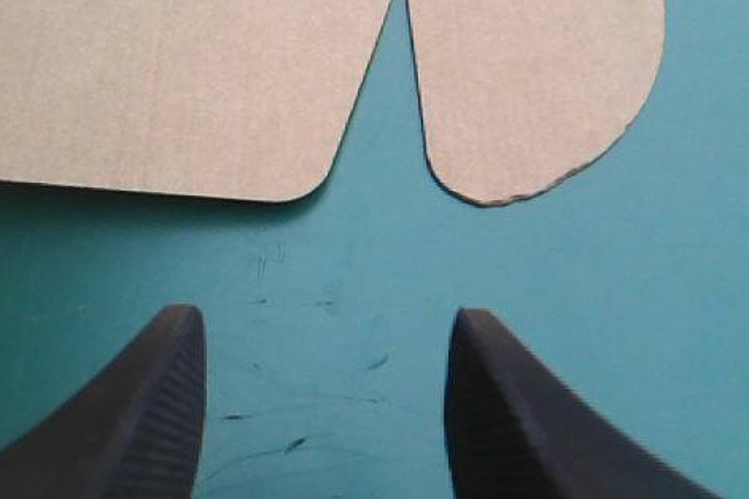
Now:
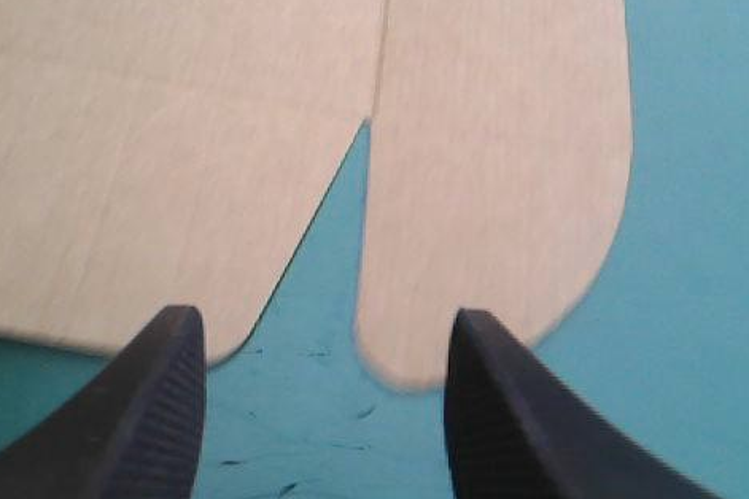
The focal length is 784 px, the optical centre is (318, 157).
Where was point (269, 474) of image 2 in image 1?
[276, 429]
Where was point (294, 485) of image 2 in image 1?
[304, 440]
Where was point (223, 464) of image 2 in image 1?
[228, 419]
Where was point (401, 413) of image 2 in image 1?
[416, 364]
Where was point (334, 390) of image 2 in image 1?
[345, 340]
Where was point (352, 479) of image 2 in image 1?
[365, 433]
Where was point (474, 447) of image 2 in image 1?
on the gripper
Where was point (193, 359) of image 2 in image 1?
on the gripper
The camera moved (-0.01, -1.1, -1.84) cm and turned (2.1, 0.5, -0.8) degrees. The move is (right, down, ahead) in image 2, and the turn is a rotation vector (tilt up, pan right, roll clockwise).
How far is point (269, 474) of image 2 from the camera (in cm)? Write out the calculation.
Same point in image 1: (276, 429)
Lens distortion: small
Without the rotation = (276, 429) rotated by (-2.1, -0.5, 0.8) degrees = (264, 461)
Disparity in y = 461 - 474 = -13 px
Pixels from centre = 461 - 157 = 304 px
Depth = (focal length * move down - pixels from centre * move ahead) / disparity = (784 * (-1.1) - 304 * (-1.84)) / (-13) = (-862.4 - (-559.36)) / (-13) = -303.04 / (-13) = 23.3 cm
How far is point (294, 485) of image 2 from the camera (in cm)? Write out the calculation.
Same point in image 1: (304, 440)
Lens distortion: small
Without the rotation = (304, 440) rotated by (-2.1, -0.5, 0.8) degrees = (293, 473)
Disparity in y = 473 - 485 = -12 px
Pixels from centre = 473 - 157 = 316 px
Depth = (focal length * move down - pixels from centre * move ahead) / disparity = (784 * (-1.1) - 316 * (-1.84)) / (-12) = (-862.4 - (-581.44)) / (-12) = -280.96 / (-12) = 23.4 cm
